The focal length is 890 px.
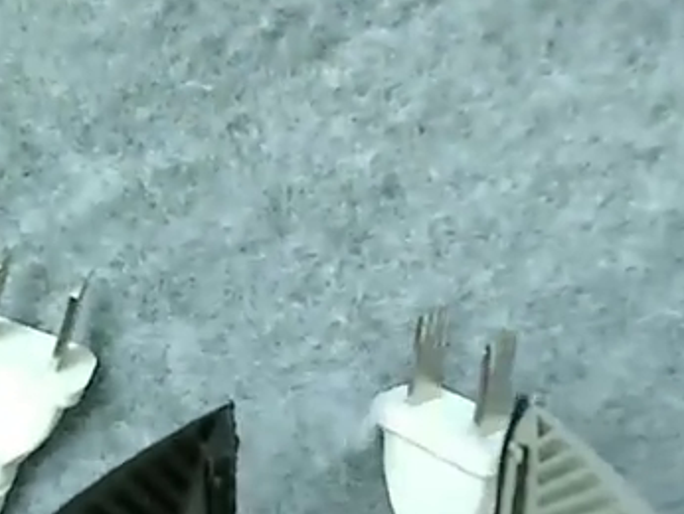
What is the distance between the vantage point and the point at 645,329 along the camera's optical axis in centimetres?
14.0

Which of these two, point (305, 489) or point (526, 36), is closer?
point (526, 36)

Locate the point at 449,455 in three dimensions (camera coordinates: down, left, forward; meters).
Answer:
(0.030, -0.016, 0.136)

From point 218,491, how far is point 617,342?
66 mm

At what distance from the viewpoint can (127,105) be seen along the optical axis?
0.435 ft

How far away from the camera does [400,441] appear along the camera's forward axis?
140 mm

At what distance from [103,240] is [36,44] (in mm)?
30

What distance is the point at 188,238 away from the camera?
0.138m

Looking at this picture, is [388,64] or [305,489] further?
[305,489]

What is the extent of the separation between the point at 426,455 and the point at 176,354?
43 millimetres

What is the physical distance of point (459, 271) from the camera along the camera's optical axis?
0.138 metres

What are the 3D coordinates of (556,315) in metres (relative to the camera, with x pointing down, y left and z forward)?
(0.009, -0.033, 0.140)

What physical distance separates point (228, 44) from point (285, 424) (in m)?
0.061

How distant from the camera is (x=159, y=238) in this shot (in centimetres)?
13.8

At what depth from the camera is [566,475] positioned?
0.110m

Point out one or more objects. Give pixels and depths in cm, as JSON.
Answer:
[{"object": "white two-prong plug", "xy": [443, 485], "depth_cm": 13.7}, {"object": "grey carpet", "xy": [479, 68], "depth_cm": 12.9}]

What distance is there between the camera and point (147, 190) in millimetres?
136
